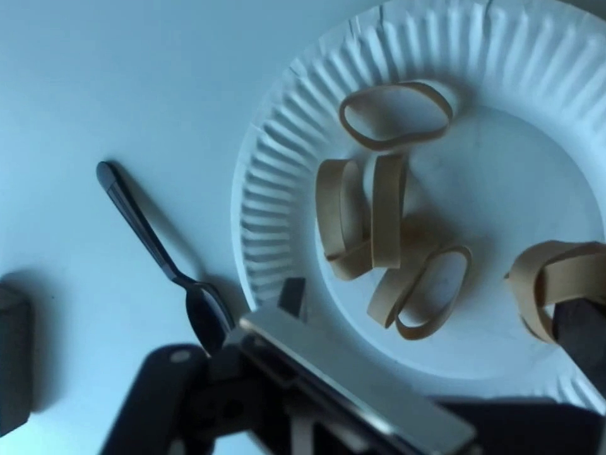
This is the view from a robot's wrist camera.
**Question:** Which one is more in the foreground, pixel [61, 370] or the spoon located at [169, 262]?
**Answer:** The spoon located at [169, 262].

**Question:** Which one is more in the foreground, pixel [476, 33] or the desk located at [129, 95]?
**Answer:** Pixel [476, 33].

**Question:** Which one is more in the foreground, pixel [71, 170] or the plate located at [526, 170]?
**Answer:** The plate located at [526, 170].

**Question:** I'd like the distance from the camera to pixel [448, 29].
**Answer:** 19.2 cm.

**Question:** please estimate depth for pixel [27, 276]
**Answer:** 38.9 cm.

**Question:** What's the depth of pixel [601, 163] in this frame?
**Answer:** 18.4 cm.

